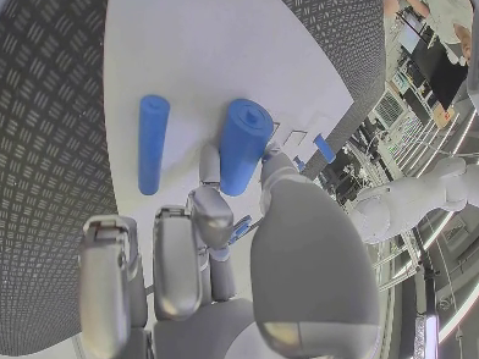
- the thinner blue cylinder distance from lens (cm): 8
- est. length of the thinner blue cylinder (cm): 5
